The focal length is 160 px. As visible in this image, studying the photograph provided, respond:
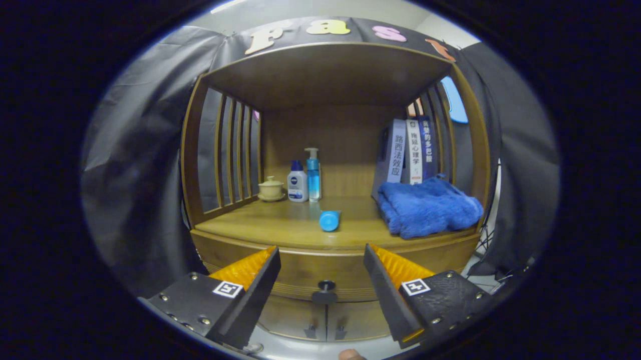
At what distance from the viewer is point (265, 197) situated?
0.49m

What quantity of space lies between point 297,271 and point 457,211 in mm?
264

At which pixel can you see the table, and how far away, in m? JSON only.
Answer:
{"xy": [280, 227], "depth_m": 0.284}

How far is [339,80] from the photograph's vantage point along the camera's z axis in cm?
33.9

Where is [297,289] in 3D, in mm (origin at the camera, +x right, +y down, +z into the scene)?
(-46, 194, 217)

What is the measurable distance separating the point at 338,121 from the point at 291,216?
0.40 metres

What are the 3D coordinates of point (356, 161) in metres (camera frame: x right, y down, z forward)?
(0.107, -0.100, 0.556)

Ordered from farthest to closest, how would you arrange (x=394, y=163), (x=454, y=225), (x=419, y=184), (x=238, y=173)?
(x=238, y=173) > (x=394, y=163) > (x=419, y=184) > (x=454, y=225)

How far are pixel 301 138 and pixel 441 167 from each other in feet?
1.51

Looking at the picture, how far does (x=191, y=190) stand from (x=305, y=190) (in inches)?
12.89

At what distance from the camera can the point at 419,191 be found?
0.941 feet

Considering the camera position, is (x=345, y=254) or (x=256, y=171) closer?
(x=345, y=254)

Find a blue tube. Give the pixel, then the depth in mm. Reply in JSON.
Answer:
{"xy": [330, 220], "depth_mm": 264}

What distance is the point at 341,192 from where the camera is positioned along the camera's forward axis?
0.58 metres

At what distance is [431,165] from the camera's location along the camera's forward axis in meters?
0.35

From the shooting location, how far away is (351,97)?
1.477ft

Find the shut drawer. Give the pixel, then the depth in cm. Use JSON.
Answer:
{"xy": [325, 272], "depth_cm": 20.9}

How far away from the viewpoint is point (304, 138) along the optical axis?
55.8 centimetres

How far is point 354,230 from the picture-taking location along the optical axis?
0.27 meters

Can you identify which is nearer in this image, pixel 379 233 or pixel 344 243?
pixel 344 243
